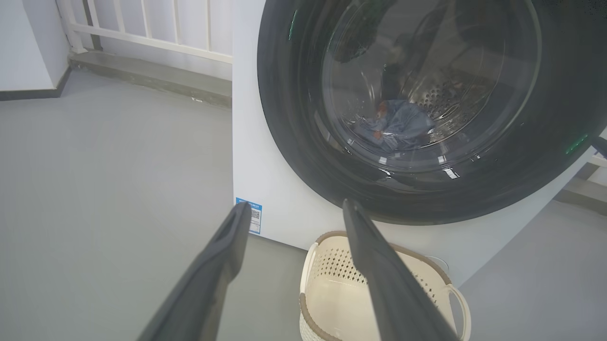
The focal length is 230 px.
Under 31 in from the camera, the surface at (112, 26)?
No
Under 40 in from the camera, the white washing machine at (266, 166)?
Yes
Under 40 in from the camera, the surface at (363, 197)?
Yes
